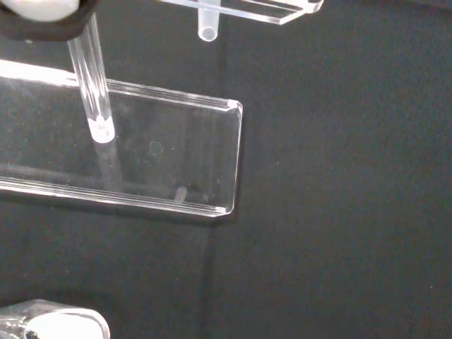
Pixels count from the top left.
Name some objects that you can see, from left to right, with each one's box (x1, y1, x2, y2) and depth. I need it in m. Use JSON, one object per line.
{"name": "clear plastic tray", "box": [0, 60, 242, 217], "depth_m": 0.321}
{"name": "translucent plastic tube", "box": [0, 300, 110, 339], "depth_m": 0.245}
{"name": "translucent plastic tube", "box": [68, 14, 115, 143], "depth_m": 0.223}
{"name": "translucent plastic tube", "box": [198, 0, 221, 42], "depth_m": 0.215}

